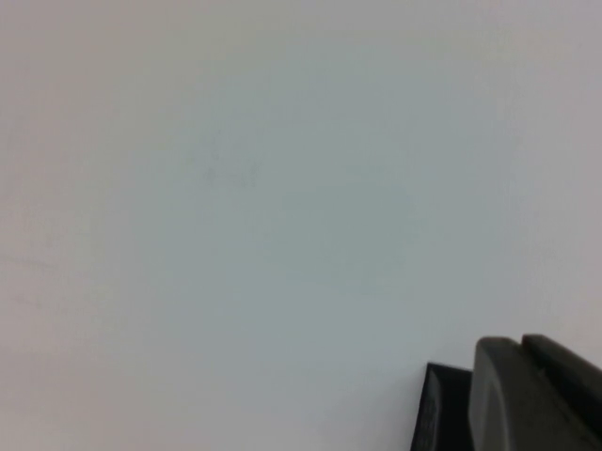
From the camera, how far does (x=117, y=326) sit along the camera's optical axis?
60.3 cm

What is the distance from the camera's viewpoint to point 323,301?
1.907 feet

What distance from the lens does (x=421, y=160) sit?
567 mm

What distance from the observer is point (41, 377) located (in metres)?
0.614

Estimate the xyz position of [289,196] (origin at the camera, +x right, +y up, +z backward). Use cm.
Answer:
(-1.4, 3.2, -58.1)

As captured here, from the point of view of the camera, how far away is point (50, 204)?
607 millimetres

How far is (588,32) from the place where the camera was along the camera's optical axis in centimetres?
55.2

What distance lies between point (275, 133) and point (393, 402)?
11.89 inches

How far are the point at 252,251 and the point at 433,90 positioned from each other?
0.245 meters

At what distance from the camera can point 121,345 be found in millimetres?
603

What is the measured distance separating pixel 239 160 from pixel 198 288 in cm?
14.2

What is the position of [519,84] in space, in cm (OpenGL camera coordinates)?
(21.3, 14.2, -55.8)

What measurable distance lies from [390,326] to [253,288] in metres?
0.147

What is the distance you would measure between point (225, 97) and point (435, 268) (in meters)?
0.279

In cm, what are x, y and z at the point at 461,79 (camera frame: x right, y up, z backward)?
(15.8, 14.8, -56.2)

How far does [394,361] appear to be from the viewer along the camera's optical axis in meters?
0.577

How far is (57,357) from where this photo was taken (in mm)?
611

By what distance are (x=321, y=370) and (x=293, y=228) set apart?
15.0 centimetres
